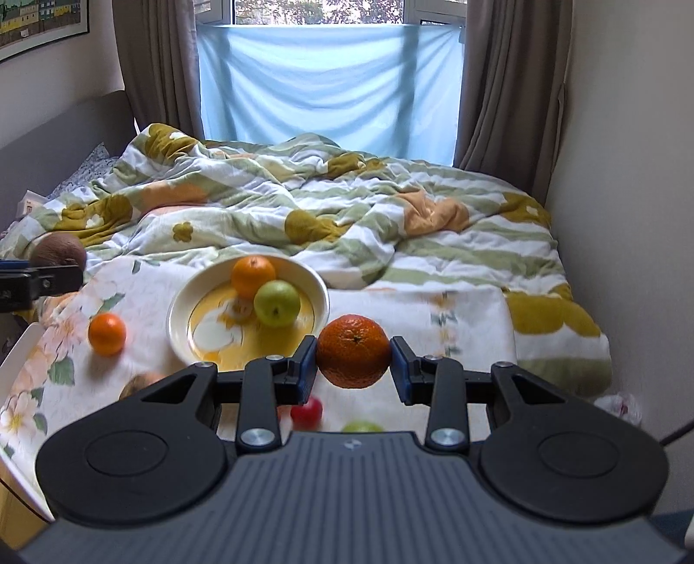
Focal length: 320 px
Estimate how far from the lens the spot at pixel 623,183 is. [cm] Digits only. 63
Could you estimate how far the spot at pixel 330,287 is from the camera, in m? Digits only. 0.65
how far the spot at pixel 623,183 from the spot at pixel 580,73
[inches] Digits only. 20
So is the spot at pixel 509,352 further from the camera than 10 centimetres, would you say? yes
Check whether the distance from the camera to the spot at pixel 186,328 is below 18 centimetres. no
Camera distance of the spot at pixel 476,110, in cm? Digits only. 117
